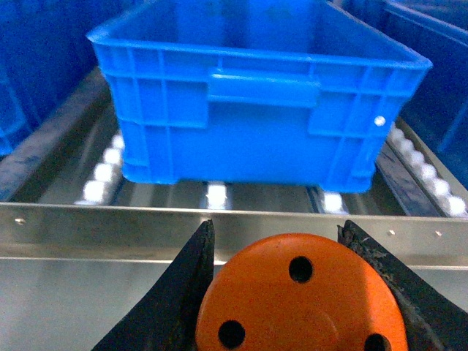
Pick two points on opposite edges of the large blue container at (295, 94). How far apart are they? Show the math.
True size ≈ 28.7 cm
Edges: (110, 86), (407, 99)
Size in pixels = √((407 − 110)² + (99 − 86)²) = 297 px
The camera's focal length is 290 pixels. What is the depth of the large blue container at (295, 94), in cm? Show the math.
Distance = focal length × true size / size in pixels = 290 × 28.7 / 297 = 28.0 cm
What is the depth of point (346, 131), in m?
0.304
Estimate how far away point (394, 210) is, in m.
0.358
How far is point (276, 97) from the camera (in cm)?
27.0
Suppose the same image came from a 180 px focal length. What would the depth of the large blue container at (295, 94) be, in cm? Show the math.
Distance = focal length × true size / size in pixels = 180 × 28.7 / 297 = 17.4 cm
